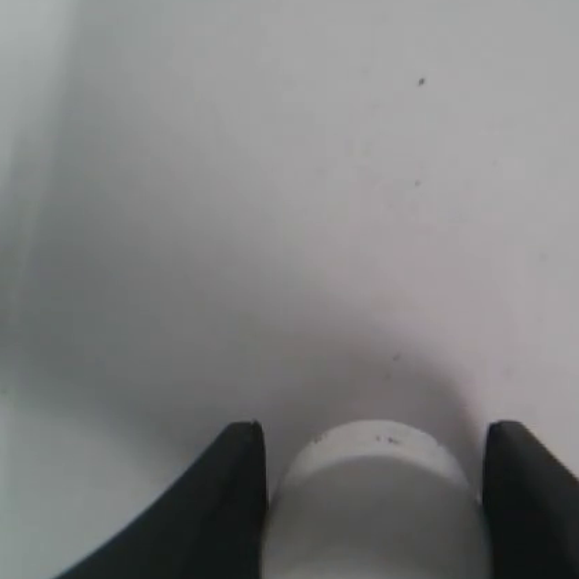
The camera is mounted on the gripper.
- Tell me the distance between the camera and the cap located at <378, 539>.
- approx. 10.3 cm
